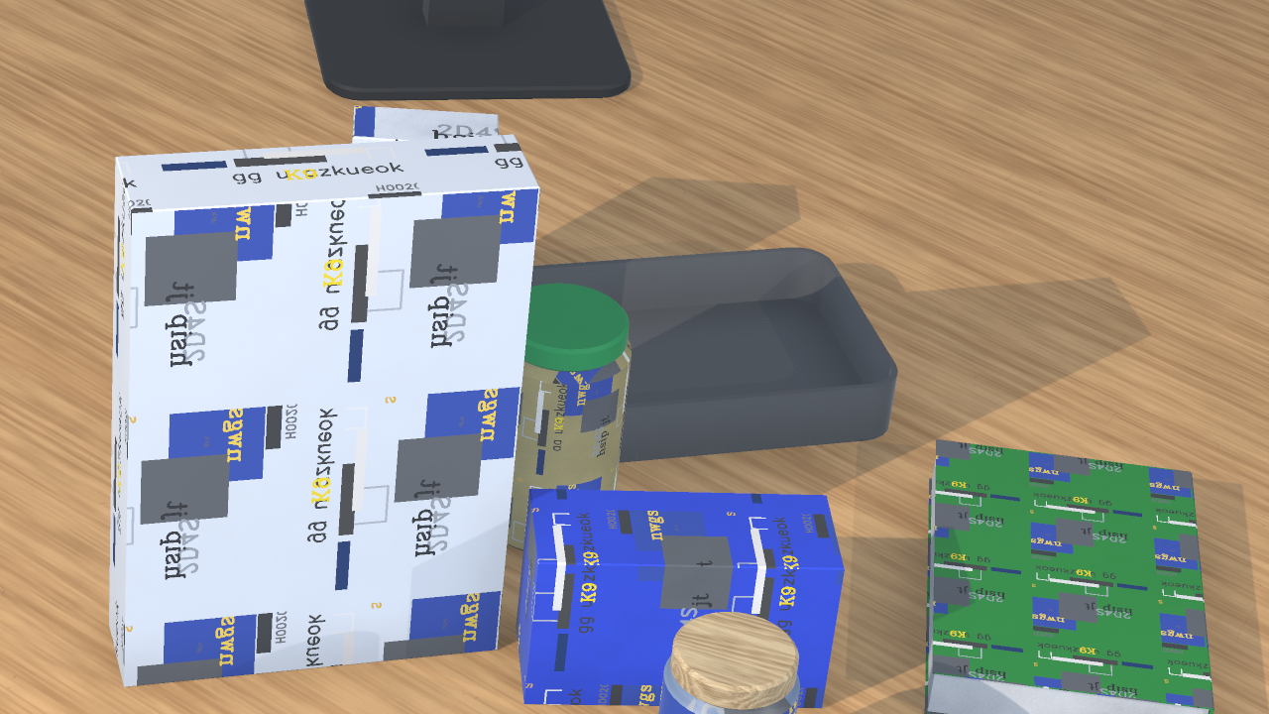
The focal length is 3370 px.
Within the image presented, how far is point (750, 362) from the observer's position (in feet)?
6.941

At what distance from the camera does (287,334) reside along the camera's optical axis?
1700 mm

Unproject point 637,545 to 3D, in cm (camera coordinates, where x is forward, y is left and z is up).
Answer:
(178.6, -0.2, -10.0)

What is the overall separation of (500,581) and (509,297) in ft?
0.605

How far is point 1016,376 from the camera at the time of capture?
2.138m

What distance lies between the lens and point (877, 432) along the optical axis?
81.18 inches

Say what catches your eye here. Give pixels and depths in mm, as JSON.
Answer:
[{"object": "book", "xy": [1062, 586], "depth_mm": 1905}, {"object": "jar", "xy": [731, 667], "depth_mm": 1668}]

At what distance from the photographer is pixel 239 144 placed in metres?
2.285

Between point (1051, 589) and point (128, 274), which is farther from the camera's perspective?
point (1051, 589)

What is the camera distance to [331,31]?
2.411m

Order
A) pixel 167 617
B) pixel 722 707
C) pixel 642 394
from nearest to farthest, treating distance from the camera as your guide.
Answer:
pixel 722 707 < pixel 167 617 < pixel 642 394

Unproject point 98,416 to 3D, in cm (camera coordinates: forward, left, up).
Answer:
(200.4, 31.8, -3.6)

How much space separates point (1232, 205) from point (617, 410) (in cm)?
63.7

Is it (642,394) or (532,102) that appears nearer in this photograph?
(642,394)

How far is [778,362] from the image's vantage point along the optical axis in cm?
211.9

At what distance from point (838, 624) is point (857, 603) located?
0.078 ft

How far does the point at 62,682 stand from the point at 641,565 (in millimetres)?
316

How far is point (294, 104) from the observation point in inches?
92.04
